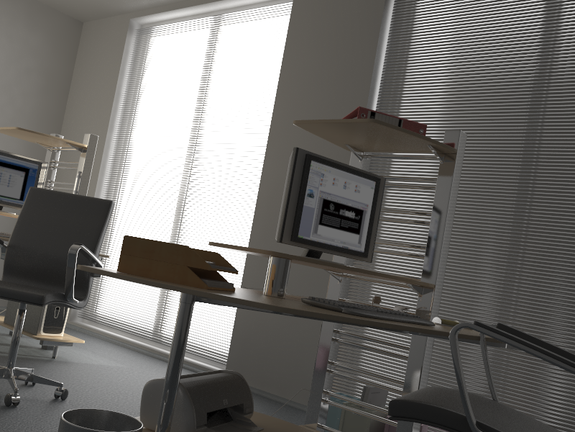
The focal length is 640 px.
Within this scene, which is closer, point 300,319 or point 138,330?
point 300,319

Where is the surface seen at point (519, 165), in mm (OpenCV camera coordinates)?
(1269, -273, 3551)

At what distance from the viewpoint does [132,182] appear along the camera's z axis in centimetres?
563

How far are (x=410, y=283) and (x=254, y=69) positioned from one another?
113 inches

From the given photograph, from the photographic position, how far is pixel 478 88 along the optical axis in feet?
12.4

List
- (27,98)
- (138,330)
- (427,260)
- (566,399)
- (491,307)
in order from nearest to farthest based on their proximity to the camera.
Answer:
1. (427,260)
2. (566,399)
3. (491,307)
4. (138,330)
5. (27,98)

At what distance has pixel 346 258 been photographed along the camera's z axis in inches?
119

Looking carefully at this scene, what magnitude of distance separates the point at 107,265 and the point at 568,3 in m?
4.25

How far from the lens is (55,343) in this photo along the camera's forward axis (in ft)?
13.6

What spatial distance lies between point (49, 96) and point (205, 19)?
193 centimetres

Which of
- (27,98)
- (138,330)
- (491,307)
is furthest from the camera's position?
(27,98)

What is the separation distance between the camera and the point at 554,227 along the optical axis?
3377mm

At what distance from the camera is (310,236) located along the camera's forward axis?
8.27 ft

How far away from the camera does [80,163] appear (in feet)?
14.9

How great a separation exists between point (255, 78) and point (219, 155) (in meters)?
0.68

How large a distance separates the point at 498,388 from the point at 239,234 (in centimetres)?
224

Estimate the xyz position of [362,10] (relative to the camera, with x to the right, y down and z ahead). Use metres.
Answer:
(0.50, -1.38, 4.32)

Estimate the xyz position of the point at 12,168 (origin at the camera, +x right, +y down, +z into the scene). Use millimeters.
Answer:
(-1911, -332, 4366)

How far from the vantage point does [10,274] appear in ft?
11.0

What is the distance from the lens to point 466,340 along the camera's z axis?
7.67ft

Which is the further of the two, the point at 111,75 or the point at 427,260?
the point at 111,75

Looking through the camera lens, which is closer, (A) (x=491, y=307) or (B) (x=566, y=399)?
(B) (x=566, y=399)

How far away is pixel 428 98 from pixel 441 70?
0.18 metres
